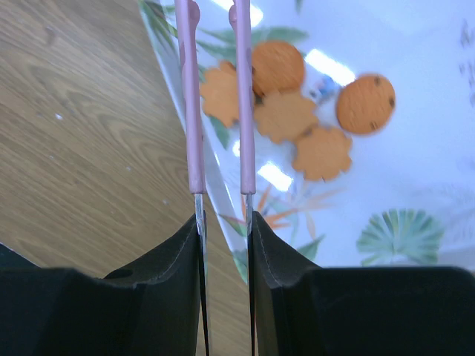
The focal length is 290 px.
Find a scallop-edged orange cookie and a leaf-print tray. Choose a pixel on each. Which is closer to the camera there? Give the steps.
Scallop-edged orange cookie: pixel (322, 157), depth ~ 21.7 cm
Leaf-print tray: pixel (401, 208), depth ~ 24.0 cm
Compare the depths: 21.7 < 24.0
Answer: scallop-edged orange cookie
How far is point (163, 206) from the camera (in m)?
0.267
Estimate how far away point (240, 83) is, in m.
0.113
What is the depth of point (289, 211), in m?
0.252
